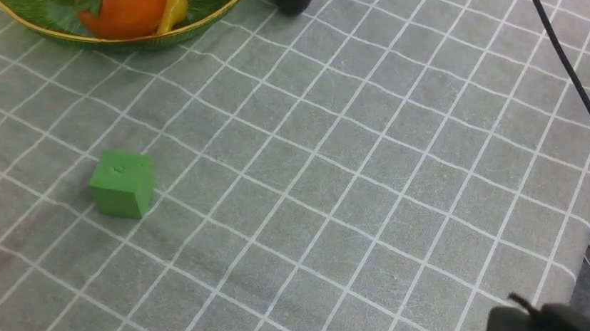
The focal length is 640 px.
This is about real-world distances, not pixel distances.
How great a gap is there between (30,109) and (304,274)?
0.931 feet

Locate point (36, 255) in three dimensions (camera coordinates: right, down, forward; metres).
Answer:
(-0.187, 0.066, 0.461)

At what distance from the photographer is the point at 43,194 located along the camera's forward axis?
497 mm

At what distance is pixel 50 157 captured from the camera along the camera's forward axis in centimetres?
52.2

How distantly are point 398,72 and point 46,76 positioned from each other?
0.323 m

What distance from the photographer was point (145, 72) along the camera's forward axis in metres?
0.593

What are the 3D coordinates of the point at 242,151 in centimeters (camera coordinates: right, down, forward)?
(-4.4, -1.2, 53.9)

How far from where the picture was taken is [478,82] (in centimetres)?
60.9

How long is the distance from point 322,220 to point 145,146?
163 millimetres

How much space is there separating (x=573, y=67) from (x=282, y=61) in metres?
0.278

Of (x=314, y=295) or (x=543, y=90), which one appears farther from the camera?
(x=543, y=90)

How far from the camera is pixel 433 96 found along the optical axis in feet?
1.951

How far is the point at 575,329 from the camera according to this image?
4.11 inches

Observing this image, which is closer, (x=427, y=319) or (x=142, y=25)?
(x=427, y=319)

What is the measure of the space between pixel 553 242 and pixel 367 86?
0.695ft

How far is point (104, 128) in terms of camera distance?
0.546 metres

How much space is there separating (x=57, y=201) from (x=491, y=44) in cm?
43.2

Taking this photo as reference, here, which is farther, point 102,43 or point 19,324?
point 102,43

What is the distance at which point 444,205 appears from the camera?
51.5cm

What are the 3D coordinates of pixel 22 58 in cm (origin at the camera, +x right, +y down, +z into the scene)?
(-25.1, -9.9, 59.5)

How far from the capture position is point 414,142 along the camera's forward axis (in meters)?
0.557
